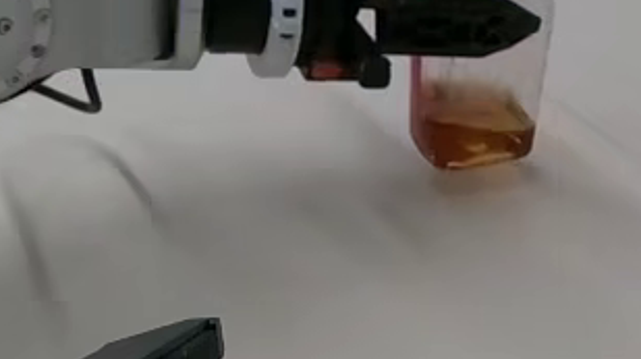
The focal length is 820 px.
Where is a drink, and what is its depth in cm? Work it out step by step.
Position in the image: (469, 123)
Edge pixels: (411, 124), (534, 124)
Apparent size = 534 − 411 = 123 px
Physical size ≈ 6.2 cm
Distance = focal length × physical size ÷ apparent size = 820 × 6.2 ÷ 123 = 41.3 cm
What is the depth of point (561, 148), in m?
0.43
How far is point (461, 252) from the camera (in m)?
0.36
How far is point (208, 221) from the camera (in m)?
0.36
